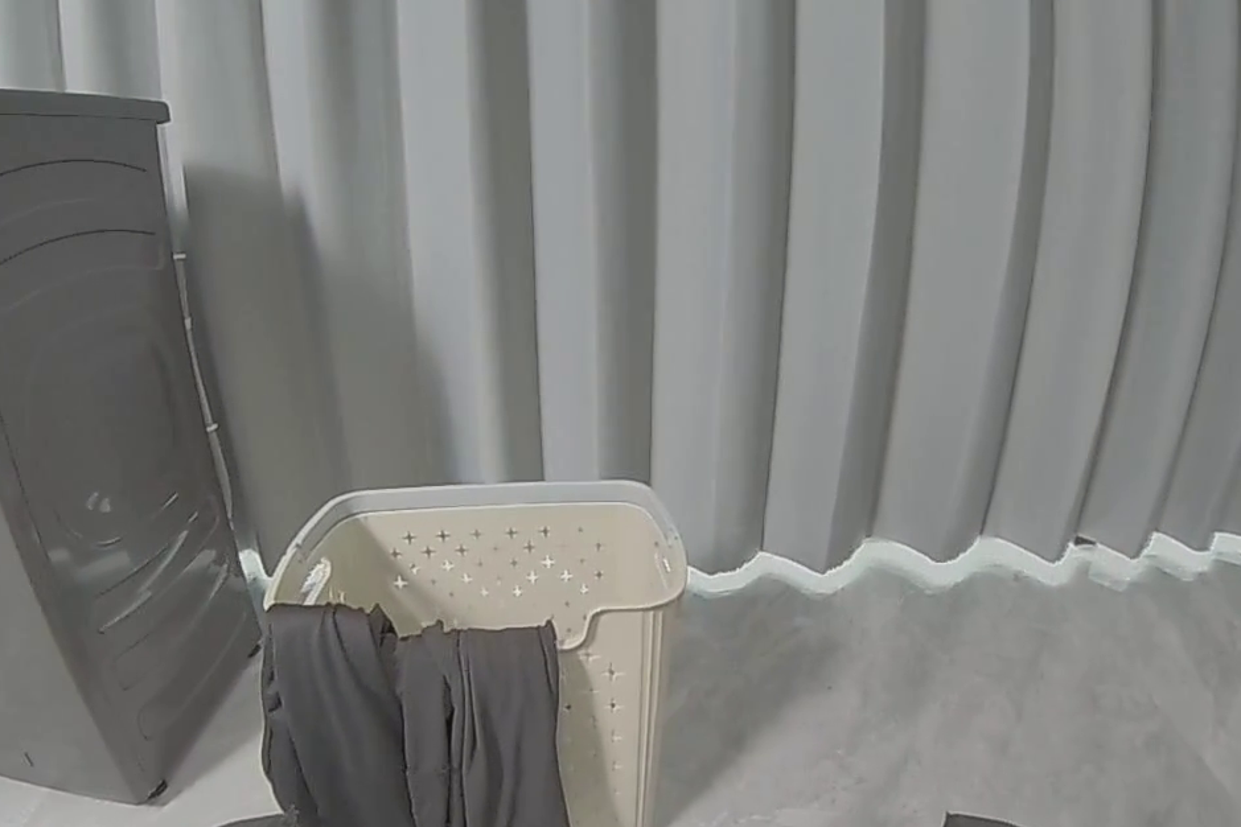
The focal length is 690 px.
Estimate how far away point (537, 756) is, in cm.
56.4
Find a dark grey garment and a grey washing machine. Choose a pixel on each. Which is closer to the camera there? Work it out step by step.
Dark grey garment: pixel (483, 687), depth ≈ 54.3 cm
Grey washing machine: pixel (86, 630), depth ≈ 65.0 cm
Compare the depths: 54.3 < 65.0
Closer to the camera: dark grey garment
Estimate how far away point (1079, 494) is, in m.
1.141
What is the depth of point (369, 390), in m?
1.088
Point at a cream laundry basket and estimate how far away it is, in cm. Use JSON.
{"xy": [588, 560], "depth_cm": 80.9}
